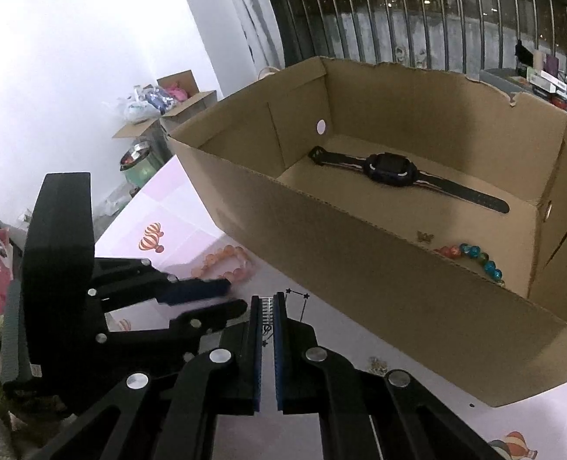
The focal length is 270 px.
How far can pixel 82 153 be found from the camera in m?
1.146

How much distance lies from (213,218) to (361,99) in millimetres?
217

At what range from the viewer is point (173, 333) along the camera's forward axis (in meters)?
0.126

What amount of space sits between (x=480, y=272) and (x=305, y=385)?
183 millimetres

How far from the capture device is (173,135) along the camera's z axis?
0.625 feet

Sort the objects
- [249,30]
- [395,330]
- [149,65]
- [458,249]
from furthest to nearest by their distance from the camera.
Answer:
[149,65] → [249,30] → [458,249] → [395,330]

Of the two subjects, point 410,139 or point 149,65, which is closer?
point 410,139

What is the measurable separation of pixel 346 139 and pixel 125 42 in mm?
1560

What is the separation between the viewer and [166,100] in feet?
3.679

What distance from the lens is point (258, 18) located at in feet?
3.351

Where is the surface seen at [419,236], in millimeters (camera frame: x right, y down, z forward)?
(116, 4, 208)

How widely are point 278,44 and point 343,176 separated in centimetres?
129.4

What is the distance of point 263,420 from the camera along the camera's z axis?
140 millimetres

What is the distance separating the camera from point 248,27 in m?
1.060

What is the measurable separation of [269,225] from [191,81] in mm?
1372

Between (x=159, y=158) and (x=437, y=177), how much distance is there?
4.237 feet

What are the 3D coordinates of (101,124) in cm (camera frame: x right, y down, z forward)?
(-101.3, -61.2, 117.2)

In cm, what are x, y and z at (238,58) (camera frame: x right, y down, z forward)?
(-21.2, -87.5, 115.0)

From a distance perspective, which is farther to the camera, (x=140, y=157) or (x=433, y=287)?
(x=140, y=157)

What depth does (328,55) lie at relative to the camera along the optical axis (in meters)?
2.029

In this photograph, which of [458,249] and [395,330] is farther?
[458,249]

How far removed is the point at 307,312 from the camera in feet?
0.619

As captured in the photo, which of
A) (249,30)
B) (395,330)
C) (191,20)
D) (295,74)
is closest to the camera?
(395,330)
